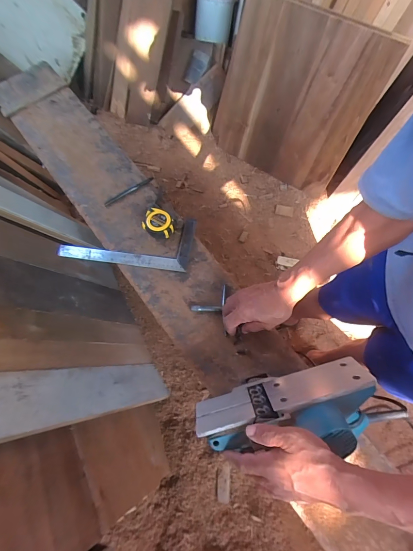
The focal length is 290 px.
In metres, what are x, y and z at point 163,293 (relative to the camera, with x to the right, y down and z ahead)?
(-0.094, 0.039, 0.627)

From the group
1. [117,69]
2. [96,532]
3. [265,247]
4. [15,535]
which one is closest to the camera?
[15,535]

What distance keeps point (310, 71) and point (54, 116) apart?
0.927 m

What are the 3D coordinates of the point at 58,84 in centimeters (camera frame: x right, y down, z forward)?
(-43.0, -55.6, 84.8)

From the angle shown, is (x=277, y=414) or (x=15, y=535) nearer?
(x=277, y=414)

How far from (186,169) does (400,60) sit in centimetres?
93.0

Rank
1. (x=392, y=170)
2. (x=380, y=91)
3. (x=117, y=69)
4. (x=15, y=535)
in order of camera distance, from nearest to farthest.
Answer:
1. (x=392, y=170)
2. (x=15, y=535)
3. (x=380, y=91)
4. (x=117, y=69)

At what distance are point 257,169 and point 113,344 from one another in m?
1.084

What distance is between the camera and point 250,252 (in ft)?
4.369

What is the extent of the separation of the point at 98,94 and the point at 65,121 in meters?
1.013

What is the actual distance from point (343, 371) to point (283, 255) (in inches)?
34.87

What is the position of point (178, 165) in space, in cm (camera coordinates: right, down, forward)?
(-14.7, -56.9, 150.8)

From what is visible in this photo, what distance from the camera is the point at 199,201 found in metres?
1.427

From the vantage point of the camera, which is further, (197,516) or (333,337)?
(333,337)

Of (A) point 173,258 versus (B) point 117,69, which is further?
(B) point 117,69

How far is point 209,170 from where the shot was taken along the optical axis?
1.506 m

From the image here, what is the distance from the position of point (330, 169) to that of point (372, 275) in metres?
0.836

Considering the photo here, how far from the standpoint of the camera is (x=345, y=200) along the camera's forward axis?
133.5 centimetres

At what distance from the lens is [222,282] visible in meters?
0.628

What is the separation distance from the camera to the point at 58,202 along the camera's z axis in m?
1.261

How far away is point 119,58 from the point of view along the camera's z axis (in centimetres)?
144.6

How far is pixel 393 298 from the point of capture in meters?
0.538

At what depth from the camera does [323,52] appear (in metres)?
1.031
